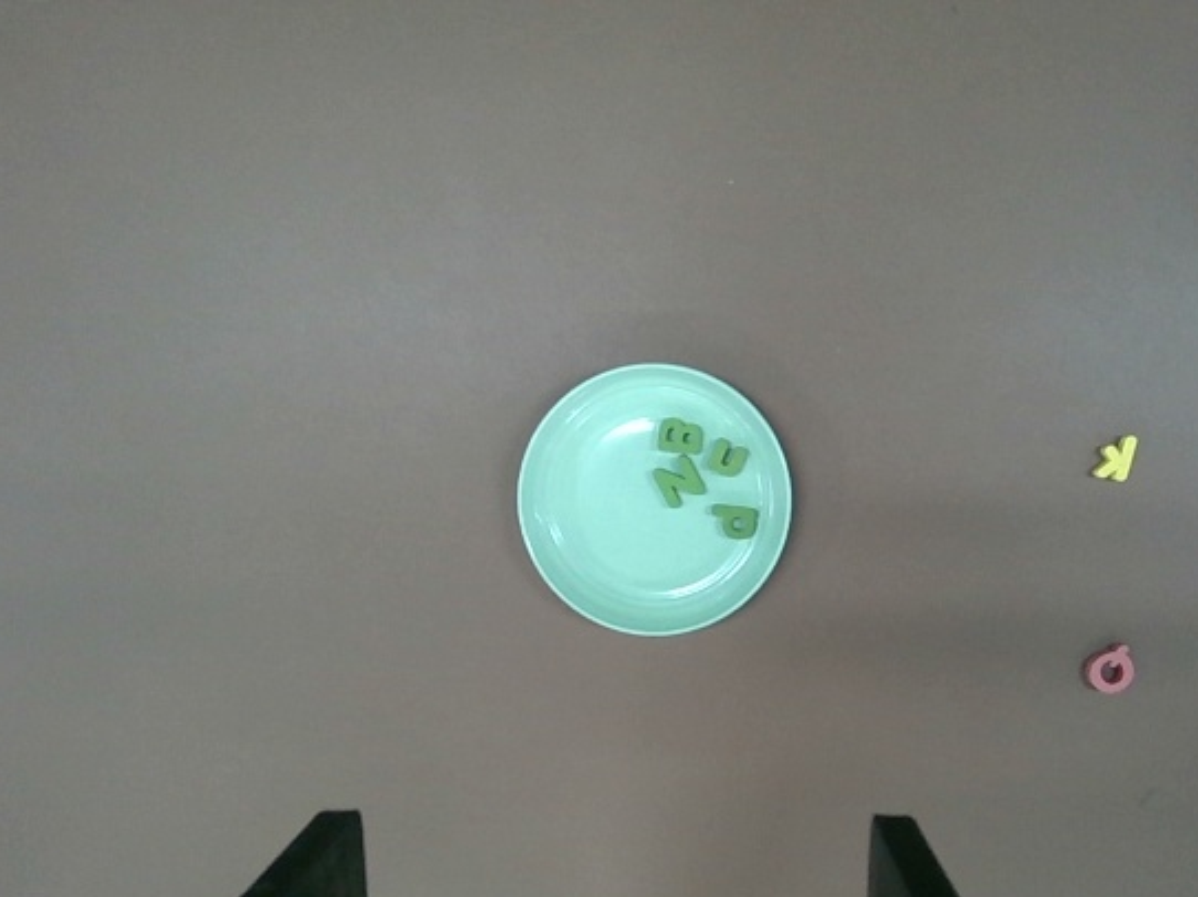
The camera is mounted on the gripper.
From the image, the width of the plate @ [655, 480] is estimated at 19.8 centimeters.
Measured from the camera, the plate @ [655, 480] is 64.1 centimeters away.
